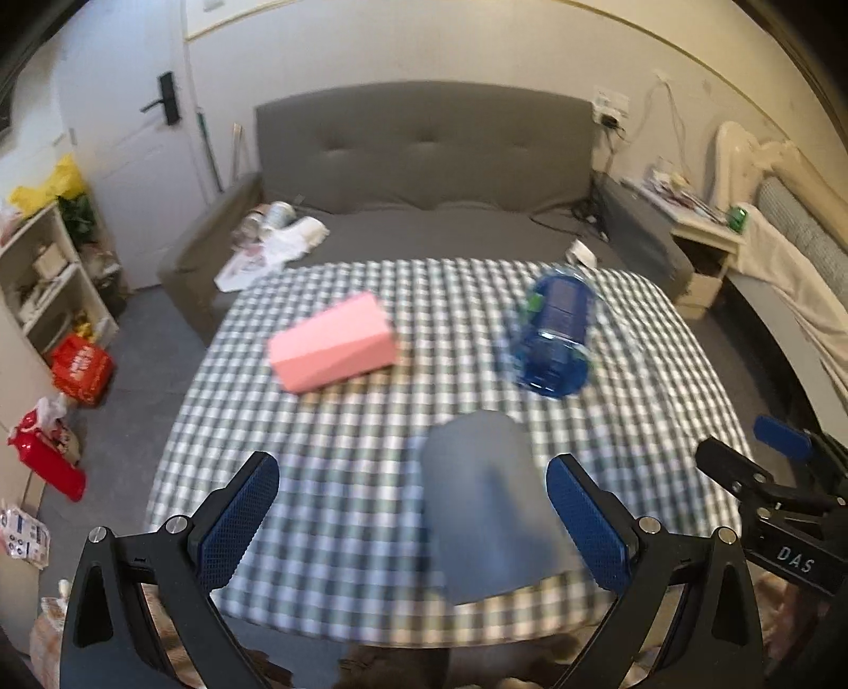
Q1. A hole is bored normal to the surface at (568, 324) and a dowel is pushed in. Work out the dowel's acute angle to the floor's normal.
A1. 3 degrees.

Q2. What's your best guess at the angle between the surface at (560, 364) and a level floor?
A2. 86 degrees.

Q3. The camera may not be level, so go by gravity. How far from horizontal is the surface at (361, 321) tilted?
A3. 29 degrees.

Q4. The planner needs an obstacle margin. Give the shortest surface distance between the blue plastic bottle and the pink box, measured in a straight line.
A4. 9.1 cm.

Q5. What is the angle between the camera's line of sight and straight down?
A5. 44 degrees.

